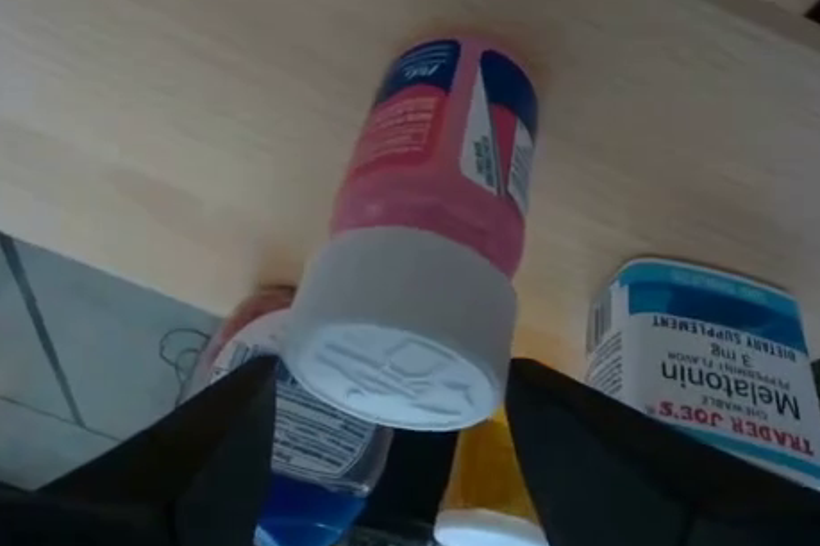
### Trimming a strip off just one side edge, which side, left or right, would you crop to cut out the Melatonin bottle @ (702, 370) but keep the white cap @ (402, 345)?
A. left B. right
B

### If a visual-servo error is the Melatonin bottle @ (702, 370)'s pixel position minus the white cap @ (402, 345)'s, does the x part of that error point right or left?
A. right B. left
A

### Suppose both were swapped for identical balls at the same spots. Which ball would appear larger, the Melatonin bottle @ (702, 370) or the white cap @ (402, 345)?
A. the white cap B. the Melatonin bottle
A

